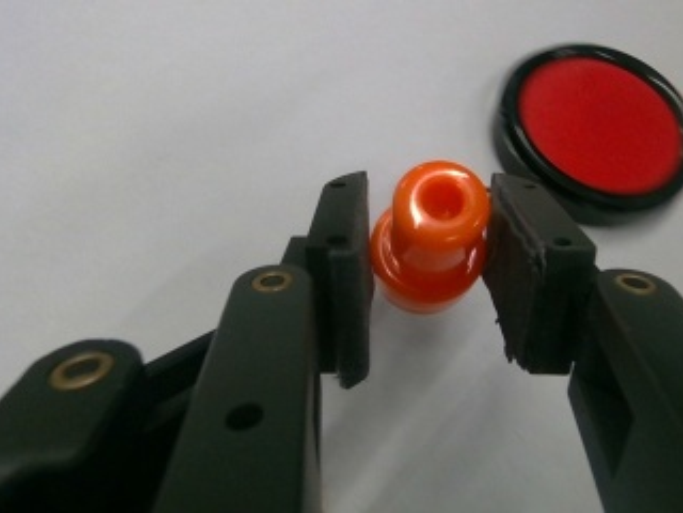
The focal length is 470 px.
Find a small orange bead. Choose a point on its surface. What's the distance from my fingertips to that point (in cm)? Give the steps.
Where the fingertips would meet: at (417, 236), depth ~ 10.8 cm
Small orange bead: at (430, 229), depth ~ 8.8 cm
Forward = object depth - fingertip depth = 8.8 - 10.8 = -2.0 cm
Right of the fingertips ~ 0.1 cm
Down from the fingertips ~ 0.0 cm
Straight-line distance = sqrt(forward**2 + right**2 + down**2) = sqrt((-2.0)**2 + 0.1**2 + 0.0**2) = 2.0 cm
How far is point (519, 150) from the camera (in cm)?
14.4
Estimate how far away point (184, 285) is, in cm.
12.8
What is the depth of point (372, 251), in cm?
10.2
